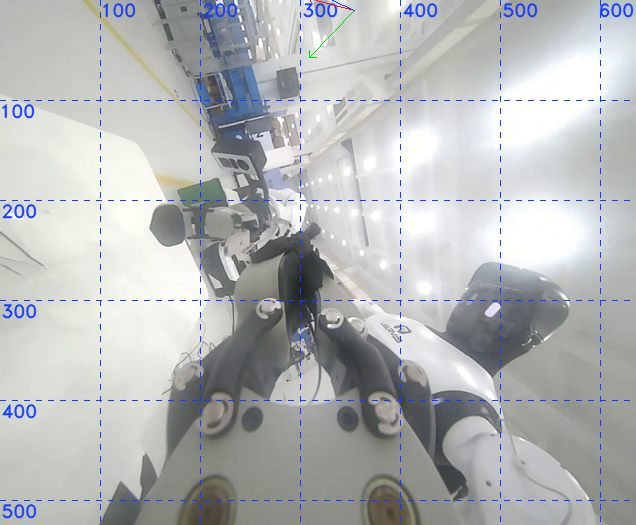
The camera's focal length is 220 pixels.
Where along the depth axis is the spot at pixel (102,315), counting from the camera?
about 0.411 meters
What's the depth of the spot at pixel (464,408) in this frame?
about 0.373 meters
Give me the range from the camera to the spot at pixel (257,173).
about 0.301 meters
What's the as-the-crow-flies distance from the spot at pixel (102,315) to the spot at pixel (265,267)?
about 0.466 meters
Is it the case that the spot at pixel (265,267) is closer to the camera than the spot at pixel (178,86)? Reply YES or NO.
YES
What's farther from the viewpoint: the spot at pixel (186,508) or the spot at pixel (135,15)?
the spot at pixel (135,15)
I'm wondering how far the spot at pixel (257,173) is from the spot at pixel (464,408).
about 0.501 meters
